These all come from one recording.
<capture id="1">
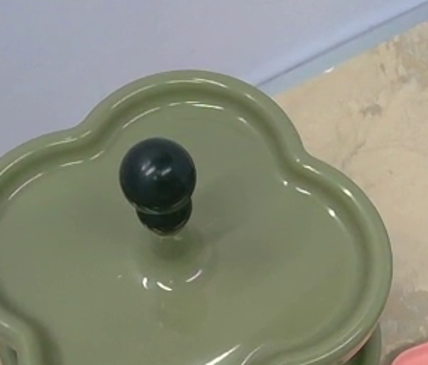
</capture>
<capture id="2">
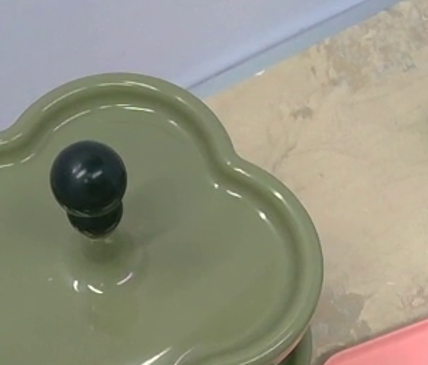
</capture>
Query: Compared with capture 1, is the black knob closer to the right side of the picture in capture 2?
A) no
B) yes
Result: A
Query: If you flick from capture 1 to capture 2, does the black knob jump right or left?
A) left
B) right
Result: A
